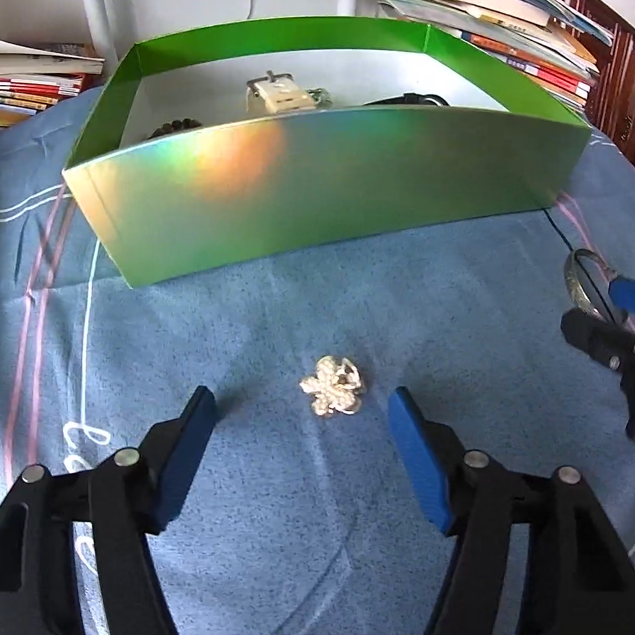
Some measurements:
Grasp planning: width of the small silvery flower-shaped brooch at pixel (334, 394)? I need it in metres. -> roughly 0.021 m
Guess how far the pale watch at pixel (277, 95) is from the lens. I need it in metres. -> roughly 0.142 m
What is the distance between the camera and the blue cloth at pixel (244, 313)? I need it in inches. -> roughly 5.7 in
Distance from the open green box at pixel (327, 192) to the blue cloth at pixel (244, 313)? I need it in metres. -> roughly 0.062 m
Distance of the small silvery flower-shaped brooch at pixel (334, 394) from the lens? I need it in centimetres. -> roughly 12.4 cm
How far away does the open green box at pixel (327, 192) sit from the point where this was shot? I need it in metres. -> roughly 0.134 m
